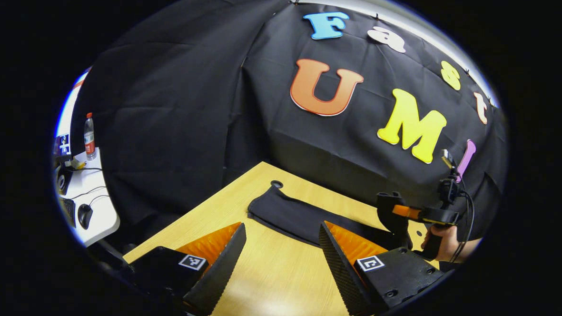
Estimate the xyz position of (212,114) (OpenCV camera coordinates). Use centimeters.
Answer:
(-32.5, -23.8, 64.6)

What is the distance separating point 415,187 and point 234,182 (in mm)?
843

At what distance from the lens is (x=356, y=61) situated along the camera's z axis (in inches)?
19.81

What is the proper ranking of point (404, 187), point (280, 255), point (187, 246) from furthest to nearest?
point (404, 187), point (280, 255), point (187, 246)

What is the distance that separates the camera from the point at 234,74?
0.62 m

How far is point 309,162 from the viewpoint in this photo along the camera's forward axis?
69.5 cm

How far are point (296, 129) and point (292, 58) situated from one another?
41.4 cm

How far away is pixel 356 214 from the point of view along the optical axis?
0.54 meters

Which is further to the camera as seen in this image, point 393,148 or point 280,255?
point 393,148

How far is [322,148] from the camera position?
25.73 inches

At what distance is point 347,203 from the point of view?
0.62 metres

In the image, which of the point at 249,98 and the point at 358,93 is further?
the point at 249,98

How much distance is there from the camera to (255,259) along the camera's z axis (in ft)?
0.87

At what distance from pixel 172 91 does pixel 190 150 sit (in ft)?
1.10

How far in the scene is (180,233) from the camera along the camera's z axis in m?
0.26

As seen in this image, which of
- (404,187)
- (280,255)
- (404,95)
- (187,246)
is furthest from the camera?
(404,187)

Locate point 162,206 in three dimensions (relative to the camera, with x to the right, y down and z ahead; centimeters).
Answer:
(-67.3, 29.2, 61.9)

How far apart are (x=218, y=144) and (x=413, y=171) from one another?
983 mm

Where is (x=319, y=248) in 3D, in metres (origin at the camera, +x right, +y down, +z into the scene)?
(0.102, 0.278, 0.337)

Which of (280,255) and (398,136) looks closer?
(280,255)

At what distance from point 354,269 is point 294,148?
650mm

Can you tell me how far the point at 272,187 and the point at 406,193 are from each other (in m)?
0.66

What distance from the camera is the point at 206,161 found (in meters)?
0.73
